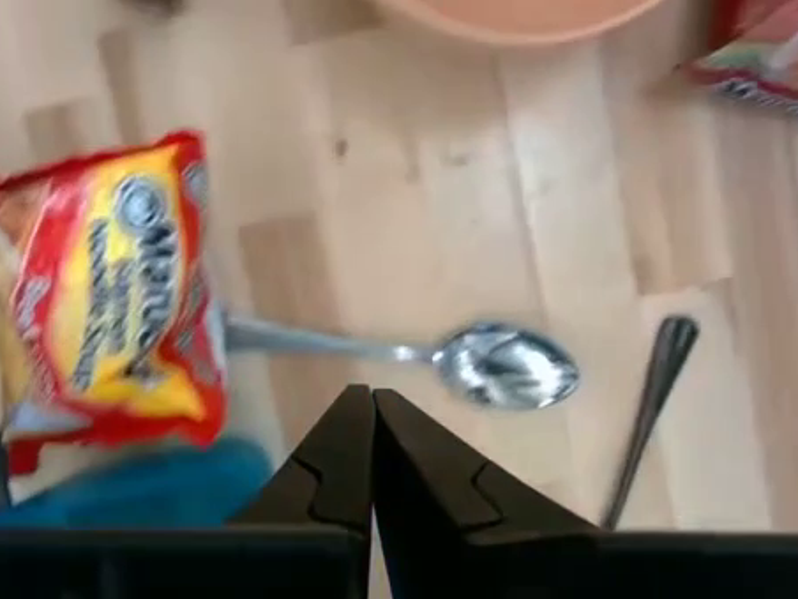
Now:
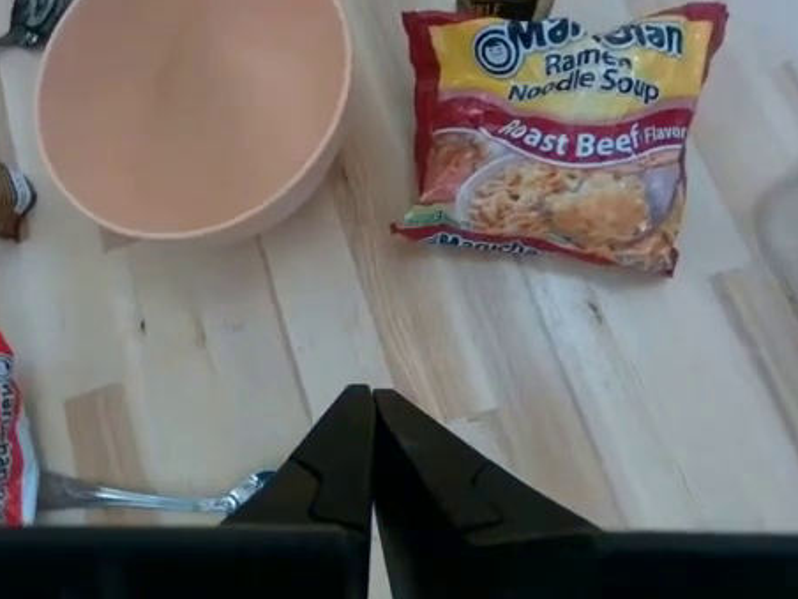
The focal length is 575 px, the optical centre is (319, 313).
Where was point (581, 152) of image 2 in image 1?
out of view
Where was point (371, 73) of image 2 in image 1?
out of view
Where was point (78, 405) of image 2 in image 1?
[256, 235]
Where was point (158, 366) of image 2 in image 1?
[358, 197]
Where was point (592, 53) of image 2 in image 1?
out of view
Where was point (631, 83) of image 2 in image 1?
out of view
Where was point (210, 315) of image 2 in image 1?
[427, 143]
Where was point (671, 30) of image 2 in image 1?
out of view
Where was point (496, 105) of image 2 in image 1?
out of view
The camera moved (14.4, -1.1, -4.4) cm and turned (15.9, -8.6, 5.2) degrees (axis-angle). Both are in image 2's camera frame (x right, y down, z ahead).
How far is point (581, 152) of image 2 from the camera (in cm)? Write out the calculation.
In image 1: out of view, so can't triangulate
Estimated depth ≈ 23.5 cm
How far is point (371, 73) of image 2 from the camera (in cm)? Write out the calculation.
In image 1: out of view, so can't triangulate
Estimated depth ≈ 31.5 cm
